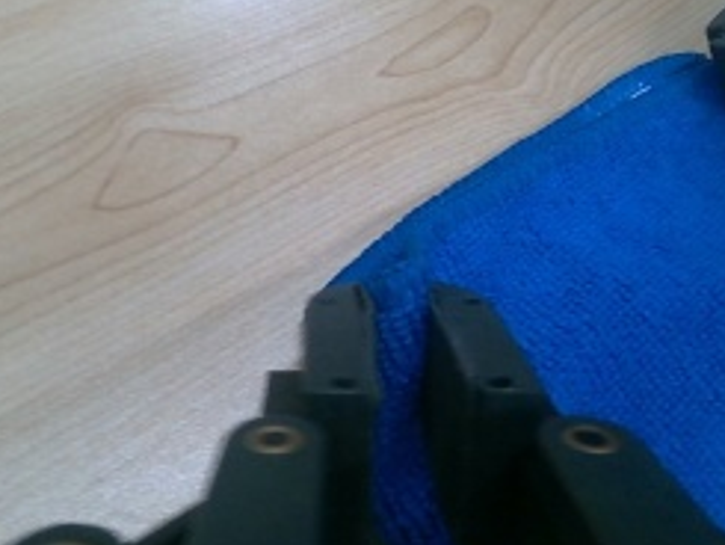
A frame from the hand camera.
If you stretched a string from the spot at (495, 531) straight to the spot at (359, 131), how long would it be in cm?
Answer: 8.9
How far back from the lens is the cloth at (705, 315) in cm?
Answer: 11.1
Tell me the distance from the viewpoint to the spot at (359, 131). (in cm)
Answer: 13.8
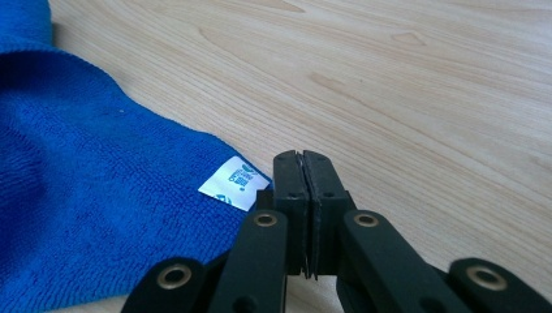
If you stretched a string from the cloth at (98, 189) straight to the spot at (210, 94), how long would it be in cm?
Answer: 8.3
How far back from the lens is the cloth at (98, 189) in cm?
Answer: 11.1
Tell me the distance from the viewpoint to the spot at (349, 154). (in cm)
Answer: 14.2
